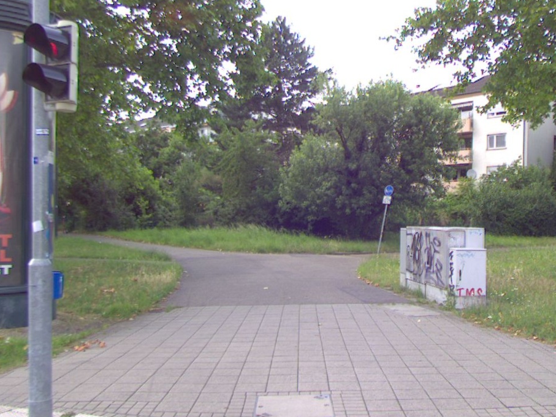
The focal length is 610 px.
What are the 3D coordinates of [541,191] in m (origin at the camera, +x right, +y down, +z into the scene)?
(18.73, -1.19, 41.75)

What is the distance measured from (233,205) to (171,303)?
25.9m

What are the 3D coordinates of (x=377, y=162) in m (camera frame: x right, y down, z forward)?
(5.20, -2.27, 31.29)

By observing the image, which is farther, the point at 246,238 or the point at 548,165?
the point at 548,165

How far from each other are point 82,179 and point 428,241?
37.3 m

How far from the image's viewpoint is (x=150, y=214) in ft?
138

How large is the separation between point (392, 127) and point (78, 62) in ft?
94.4

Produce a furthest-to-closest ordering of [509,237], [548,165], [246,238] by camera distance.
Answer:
1. [548,165]
2. [509,237]
3. [246,238]

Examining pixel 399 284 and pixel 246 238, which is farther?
pixel 246 238

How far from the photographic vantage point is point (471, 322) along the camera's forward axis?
907cm

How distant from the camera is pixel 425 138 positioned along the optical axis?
107ft

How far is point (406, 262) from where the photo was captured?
1321 centimetres

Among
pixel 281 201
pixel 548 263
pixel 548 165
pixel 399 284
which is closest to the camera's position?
pixel 399 284

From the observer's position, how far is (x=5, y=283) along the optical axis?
8.73m

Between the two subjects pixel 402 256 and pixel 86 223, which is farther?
pixel 86 223

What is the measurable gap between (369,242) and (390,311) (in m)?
19.0

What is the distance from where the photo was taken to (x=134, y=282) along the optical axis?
14541 millimetres

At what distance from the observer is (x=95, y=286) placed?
13.3m

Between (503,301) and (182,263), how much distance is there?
12826mm

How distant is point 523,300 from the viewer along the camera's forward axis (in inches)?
427

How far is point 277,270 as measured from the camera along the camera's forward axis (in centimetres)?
1830

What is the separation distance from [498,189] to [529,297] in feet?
97.1

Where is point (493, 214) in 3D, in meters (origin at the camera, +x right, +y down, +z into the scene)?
(14.66, 0.41, 40.10)
